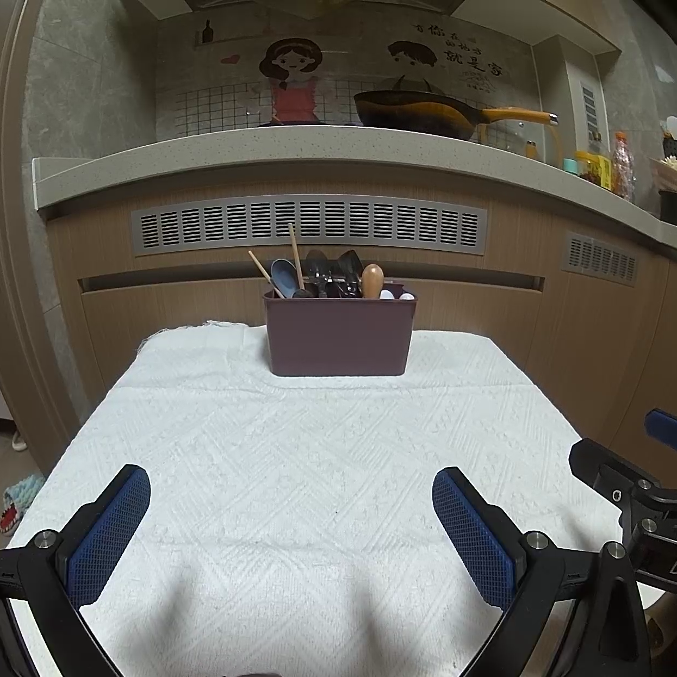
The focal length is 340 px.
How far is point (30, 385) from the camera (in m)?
0.49
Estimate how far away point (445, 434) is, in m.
0.31
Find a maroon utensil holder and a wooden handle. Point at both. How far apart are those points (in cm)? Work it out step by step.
Maroon utensil holder: at (314, 337), depth ≈ 40.2 cm
Wooden handle: at (492, 113), depth ≈ 46.6 cm
Offset in the image plane ≈ 65.9 cm
Depth offset = 46.6 - 40.2 = 6.4 cm
Straight-line distance = √(offset in the image plane² + depth offset²) = √(65.9² + 6.4²) = 66.2 cm
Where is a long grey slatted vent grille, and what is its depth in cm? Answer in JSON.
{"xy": [350, 219], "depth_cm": 46.0}
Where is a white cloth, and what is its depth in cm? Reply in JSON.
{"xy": [290, 546], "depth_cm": 21.4}
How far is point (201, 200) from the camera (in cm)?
45.4
